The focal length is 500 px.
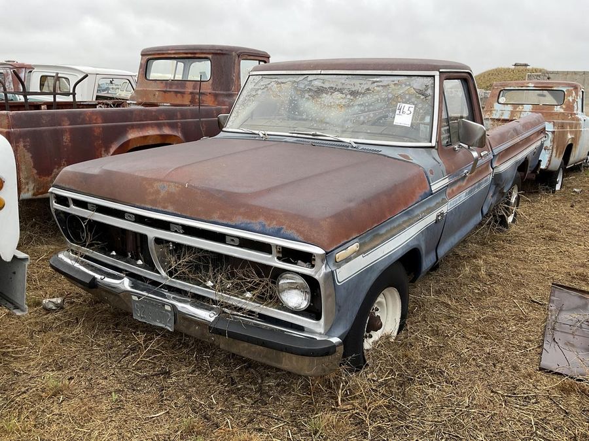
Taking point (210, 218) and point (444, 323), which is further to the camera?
point (444, 323)

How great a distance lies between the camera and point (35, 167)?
4.07m

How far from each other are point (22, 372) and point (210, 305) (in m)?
1.26

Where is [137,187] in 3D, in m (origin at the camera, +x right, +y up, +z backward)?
(-0.85, 0.18, -2.69)

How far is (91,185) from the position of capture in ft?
9.49

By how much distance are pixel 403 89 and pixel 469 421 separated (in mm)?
2178

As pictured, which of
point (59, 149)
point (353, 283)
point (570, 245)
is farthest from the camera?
point (570, 245)

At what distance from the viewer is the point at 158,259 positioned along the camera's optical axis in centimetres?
269

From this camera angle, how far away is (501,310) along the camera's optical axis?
3771 mm

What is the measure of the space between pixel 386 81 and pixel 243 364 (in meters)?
2.16

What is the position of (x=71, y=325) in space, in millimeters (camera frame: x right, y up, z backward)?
(-1516, -715, -3371)

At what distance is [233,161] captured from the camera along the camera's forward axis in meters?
3.03

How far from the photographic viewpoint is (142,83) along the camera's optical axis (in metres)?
6.96

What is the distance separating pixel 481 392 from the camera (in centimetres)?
277

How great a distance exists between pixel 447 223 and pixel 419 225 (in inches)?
23.1

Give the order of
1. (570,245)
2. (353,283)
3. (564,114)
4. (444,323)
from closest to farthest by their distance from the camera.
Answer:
(353,283) < (444,323) < (570,245) < (564,114)

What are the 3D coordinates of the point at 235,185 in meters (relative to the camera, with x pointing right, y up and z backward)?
(-0.30, 0.18, -2.54)

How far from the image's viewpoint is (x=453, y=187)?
11.5 ft

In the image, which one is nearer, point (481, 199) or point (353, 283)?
point (353, 283)

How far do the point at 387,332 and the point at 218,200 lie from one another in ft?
4.58

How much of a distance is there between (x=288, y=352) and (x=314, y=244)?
21.0 inches

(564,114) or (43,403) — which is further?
(564,114)

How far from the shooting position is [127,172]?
2.82 m
